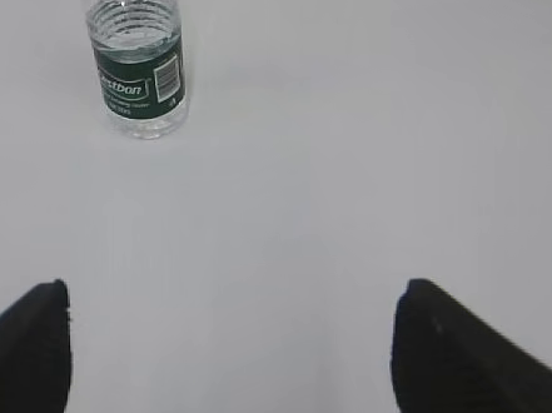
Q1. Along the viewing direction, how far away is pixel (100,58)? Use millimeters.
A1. 377mm.

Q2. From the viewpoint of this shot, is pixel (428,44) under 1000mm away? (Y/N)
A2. Y.

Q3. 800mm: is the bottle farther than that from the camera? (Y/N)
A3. N.

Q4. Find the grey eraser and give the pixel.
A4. No grey eraser in this image.

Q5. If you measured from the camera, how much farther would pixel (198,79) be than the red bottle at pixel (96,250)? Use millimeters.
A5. Not in frame.

